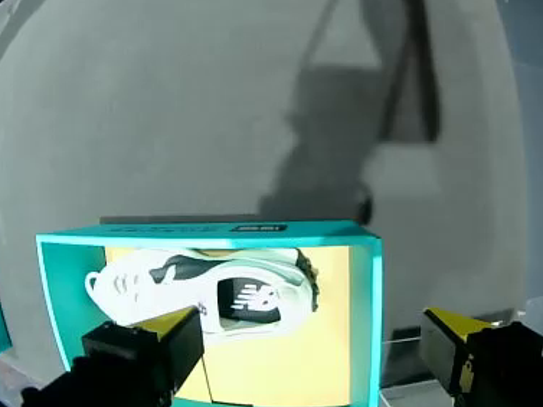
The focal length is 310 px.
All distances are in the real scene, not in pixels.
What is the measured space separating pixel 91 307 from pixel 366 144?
1.451ft

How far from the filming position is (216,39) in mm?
388

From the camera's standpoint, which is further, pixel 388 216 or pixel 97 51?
pixel 97 51

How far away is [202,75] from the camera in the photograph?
1.285ft

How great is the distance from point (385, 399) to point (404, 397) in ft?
0.094

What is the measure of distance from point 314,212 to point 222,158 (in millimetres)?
137

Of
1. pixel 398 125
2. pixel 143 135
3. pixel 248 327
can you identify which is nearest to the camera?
pixel 248 327

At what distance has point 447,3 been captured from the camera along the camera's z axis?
34.5cm

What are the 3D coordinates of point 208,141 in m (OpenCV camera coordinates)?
(-0.085, -0.081, 0.393)

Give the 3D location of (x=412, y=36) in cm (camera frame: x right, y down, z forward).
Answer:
(19.2, -24.3, 35.6)

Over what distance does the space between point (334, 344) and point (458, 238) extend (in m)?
0.226

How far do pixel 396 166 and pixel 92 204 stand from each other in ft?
1.466

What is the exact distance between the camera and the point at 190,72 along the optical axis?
394 mm

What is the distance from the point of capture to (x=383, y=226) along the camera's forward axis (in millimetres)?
370

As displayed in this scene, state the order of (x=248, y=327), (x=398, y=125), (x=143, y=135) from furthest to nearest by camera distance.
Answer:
1. (x=143, y=135)
2. (x=398, y=125)
3. (x=248, y=327)

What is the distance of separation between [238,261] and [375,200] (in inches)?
7.31

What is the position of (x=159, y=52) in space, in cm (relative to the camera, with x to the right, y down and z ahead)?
(-17.8, -22.3, 39.9)

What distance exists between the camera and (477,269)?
357mm

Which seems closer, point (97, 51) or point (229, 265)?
point (229, 265)

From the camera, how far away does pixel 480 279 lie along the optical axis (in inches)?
14.03

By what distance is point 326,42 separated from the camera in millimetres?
371

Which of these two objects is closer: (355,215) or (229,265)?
(229,265)

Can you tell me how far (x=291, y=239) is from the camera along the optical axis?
24.5cm
